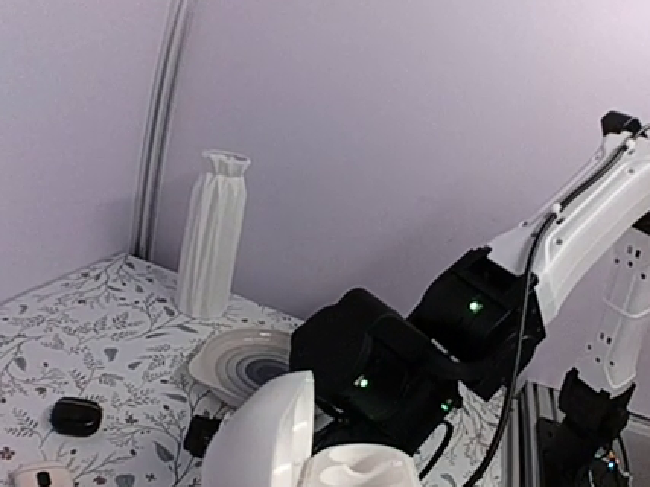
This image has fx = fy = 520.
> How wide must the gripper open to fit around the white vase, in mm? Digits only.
78
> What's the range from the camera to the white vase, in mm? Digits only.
689
